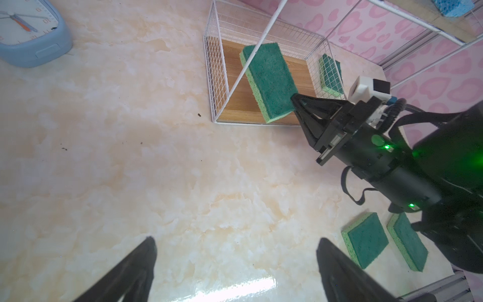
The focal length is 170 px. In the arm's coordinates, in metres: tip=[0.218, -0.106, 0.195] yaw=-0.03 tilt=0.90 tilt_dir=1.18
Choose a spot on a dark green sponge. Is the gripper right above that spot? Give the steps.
Dark green sponge: at (269, 81)
Where the gripper would land: (187, 228)
Error right in the image ≈ 0.103 m
Error up in the image ≈ 0.217 m
Image right, in the arm's axes = (cos(yaw), sin(yaw)) = (cos(-0.03), sin(-0.03)) = (1.000, -0.030)
Image up, in the arm's axes = (-sin(yaw), cos(yaw)) = (0.030, 1.000)
Move = error right × image right + error up × image up = 0.103 × (1.000, -0.030) + 0.217 × (0.030, 1.000) = (0.110, 0.214) m
Target = tip + move = (0.218, -0.106) + (0.110, 0.214) = (0.328, 0.108) m
Length of the move = √(0.110² + 0.214²) = 0.241 m
Lined up (within 0.02 m)? 0.241 ≥ 0.02, so no
